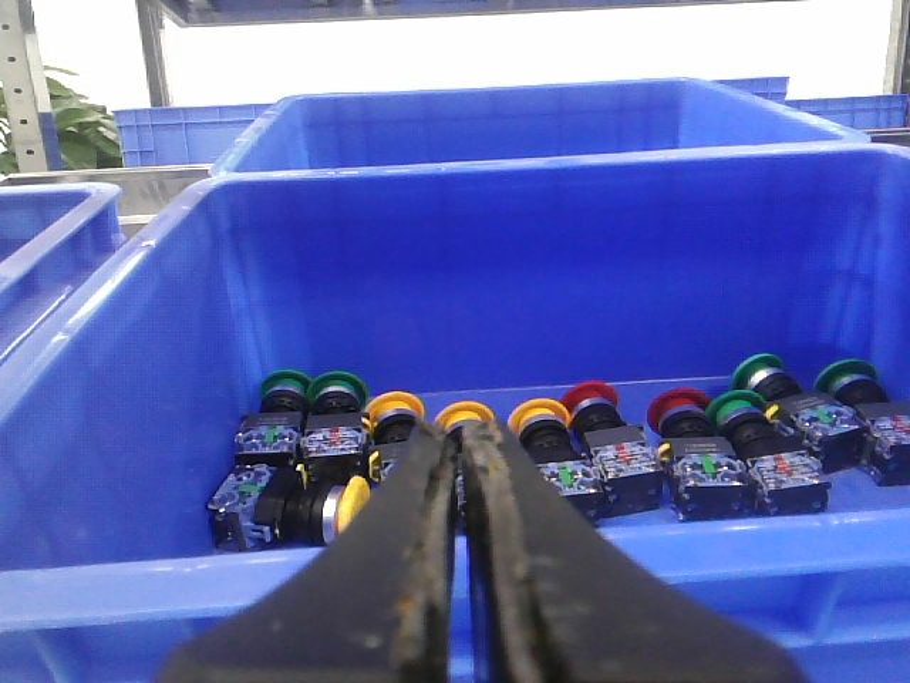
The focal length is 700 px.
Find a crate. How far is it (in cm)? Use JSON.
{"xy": [374, 128], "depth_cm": 69.5}
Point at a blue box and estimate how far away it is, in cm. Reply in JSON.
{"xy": [501, 283], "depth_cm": 44.8}
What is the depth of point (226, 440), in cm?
38.7
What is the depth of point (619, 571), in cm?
7.1
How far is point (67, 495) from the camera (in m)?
0.225
